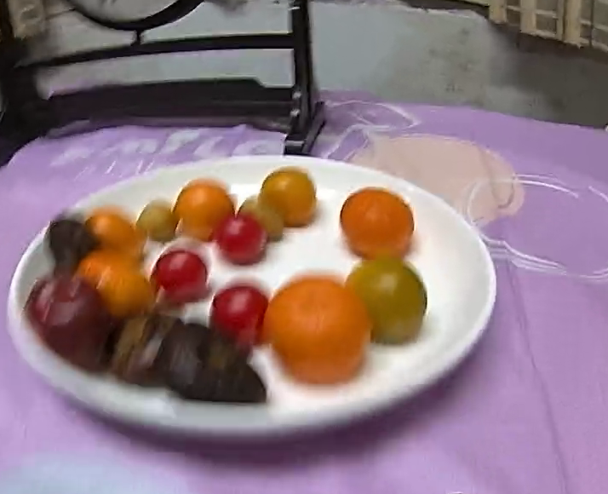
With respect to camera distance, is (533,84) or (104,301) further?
(533,84)

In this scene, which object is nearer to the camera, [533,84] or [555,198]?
[555,198]

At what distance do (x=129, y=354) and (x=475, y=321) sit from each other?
0.15 meters

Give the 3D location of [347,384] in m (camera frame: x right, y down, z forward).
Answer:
(0.020, 0.059, 0.223)

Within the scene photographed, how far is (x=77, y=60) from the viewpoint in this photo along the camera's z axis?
1.713 ft

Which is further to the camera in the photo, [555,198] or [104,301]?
[555,198]

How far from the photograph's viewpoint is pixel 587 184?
42.0 centimetres

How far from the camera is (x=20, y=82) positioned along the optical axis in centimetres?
54.6

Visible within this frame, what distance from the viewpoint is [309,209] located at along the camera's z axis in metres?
0.34

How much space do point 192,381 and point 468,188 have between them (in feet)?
0.99

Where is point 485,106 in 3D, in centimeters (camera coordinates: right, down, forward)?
(39.7, -31.6, 106.8)

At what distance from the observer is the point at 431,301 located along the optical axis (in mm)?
277

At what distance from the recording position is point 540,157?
46.4 cm

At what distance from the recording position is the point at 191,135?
52.5 cm

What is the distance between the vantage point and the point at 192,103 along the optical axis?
530 mm

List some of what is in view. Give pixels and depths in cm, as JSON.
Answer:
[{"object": "white plate", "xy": [448, 276], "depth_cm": 28.5}]

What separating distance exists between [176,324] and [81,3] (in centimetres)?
48.6

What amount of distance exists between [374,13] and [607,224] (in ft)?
2.67
